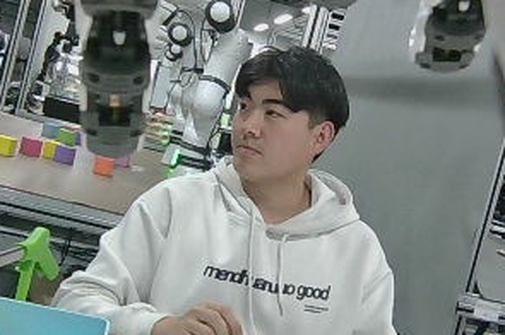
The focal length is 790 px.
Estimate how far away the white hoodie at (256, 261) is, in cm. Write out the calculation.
Physical size: about 54.9 cm
Opposite edges: (108, 231), (392, 289)
Size in pixels = sqrt((392 - 108)^2 + (289 - 231)^2) = 290 px
Depth = focal length * physical size / size in pixels = 790 * 54.9 / 290 = 149.6 cm
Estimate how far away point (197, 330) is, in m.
1.175
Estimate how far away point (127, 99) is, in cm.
18.2
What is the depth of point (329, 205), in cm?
151.9
